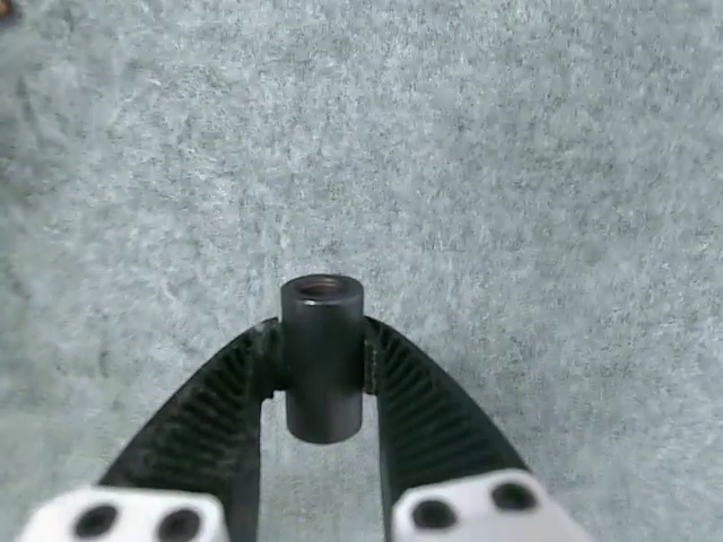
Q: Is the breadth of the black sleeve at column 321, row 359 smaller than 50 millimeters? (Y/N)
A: Y.
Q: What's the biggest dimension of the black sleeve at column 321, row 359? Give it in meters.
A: 0.044 meters.
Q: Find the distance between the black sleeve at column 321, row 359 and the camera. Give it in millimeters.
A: 125 millimeters.
